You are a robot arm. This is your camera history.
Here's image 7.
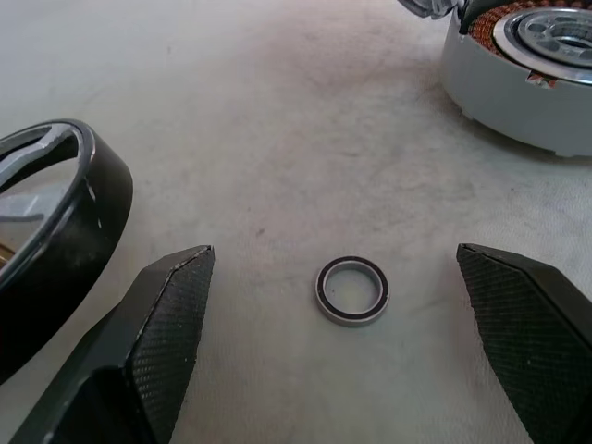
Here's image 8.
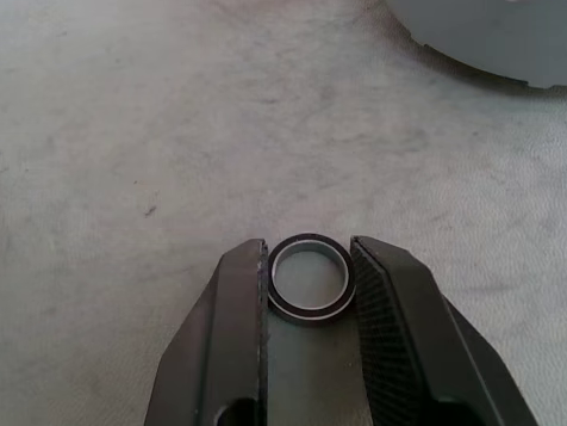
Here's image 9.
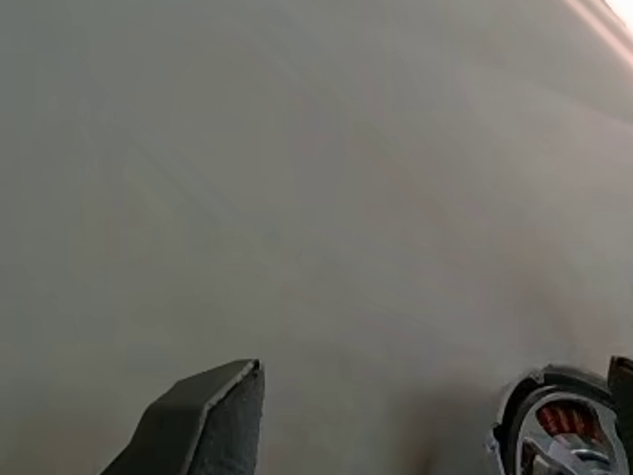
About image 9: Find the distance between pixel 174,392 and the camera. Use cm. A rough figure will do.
9 centimeters
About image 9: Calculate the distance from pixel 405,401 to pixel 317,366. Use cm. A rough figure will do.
3 centimeters
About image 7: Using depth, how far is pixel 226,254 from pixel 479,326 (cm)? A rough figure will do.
8 centimeters
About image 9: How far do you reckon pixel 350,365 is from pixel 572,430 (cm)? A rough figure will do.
6 centimeters
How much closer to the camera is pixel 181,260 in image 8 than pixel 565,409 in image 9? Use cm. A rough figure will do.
7 centimeters
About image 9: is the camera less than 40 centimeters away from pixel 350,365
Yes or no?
yes
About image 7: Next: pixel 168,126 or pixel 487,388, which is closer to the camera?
pixel 487,388
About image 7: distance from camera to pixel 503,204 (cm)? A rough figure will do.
13 centimeters
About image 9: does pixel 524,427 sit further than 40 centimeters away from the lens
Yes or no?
no
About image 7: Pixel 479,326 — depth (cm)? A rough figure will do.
9 centimeters
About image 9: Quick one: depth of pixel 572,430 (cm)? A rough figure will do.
18 centimeters
